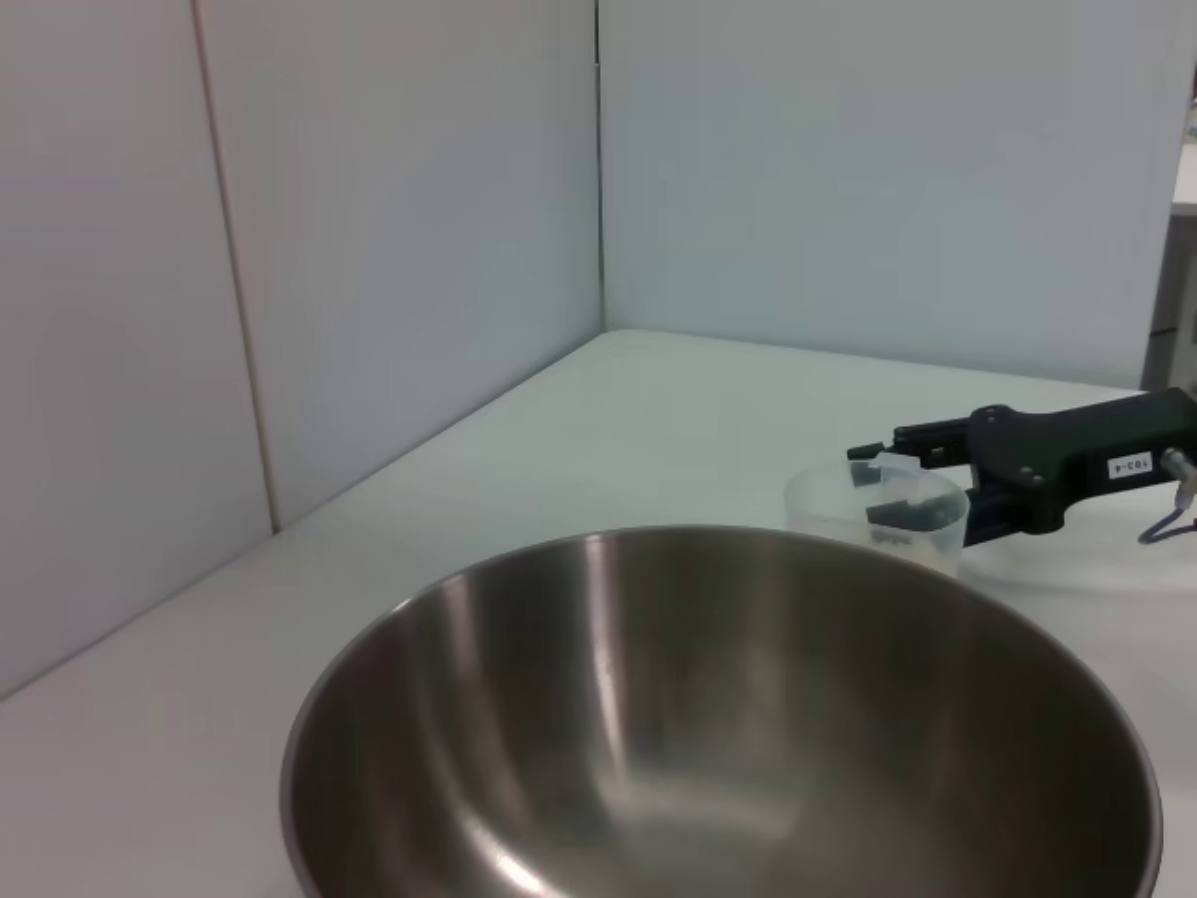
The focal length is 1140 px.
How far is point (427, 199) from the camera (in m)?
0.666
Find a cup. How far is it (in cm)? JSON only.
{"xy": [879, 511], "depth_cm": 48.9}
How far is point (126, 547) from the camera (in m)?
0.512
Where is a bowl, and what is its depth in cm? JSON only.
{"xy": [730, 732], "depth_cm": 40.0}
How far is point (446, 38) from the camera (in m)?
0.656
